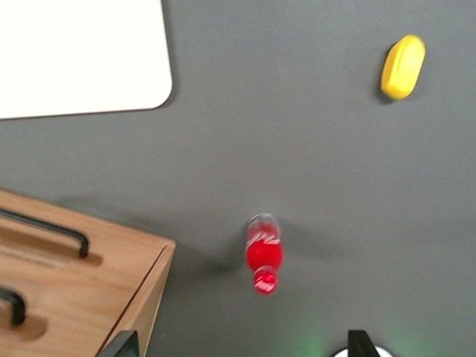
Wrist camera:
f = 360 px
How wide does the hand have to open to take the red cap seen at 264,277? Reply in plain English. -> Just about 29 millimetres.
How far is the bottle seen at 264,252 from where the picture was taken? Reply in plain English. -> Roughly 468 millimetres from the viewpoint.
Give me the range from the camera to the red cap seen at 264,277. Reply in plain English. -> 422 millimetres or so.
